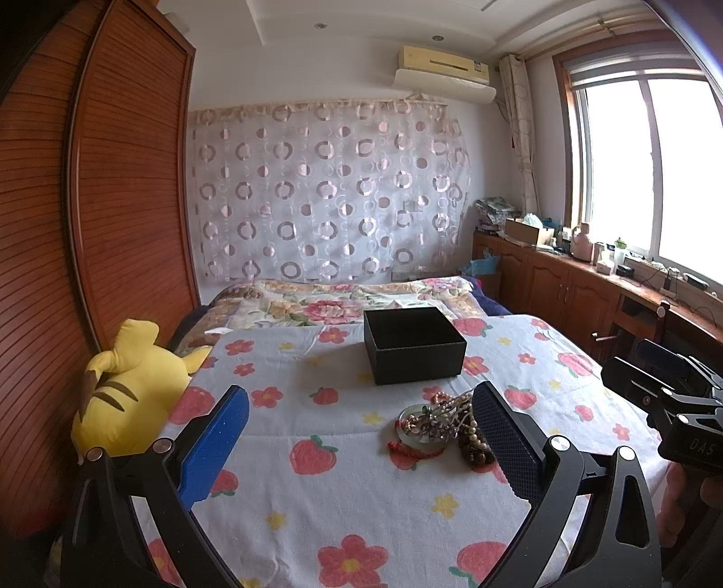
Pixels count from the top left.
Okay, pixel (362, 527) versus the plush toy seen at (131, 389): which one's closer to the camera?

pixel (362, 527)

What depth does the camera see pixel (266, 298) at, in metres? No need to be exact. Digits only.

1.31

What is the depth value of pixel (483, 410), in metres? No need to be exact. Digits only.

0.10

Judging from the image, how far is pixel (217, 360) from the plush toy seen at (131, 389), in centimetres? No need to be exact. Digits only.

29

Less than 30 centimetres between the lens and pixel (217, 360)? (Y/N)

N.

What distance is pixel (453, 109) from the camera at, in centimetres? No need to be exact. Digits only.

185

